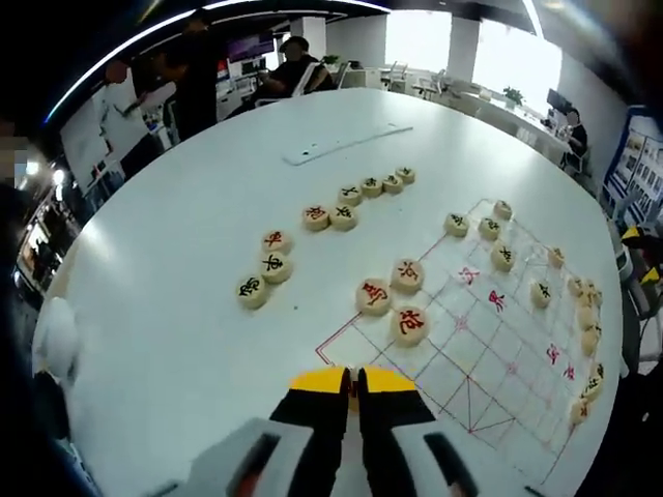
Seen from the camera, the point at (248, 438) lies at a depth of 4.9 cm.
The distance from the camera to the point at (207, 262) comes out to 19.5 cm.
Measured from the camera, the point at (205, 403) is 11.7 cm away.
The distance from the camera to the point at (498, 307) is 16.0 cm.
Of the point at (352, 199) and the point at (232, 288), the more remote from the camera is the point at (352, 199).
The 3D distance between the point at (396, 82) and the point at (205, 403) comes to 452.6 cm.
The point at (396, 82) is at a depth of 284.0 cm.
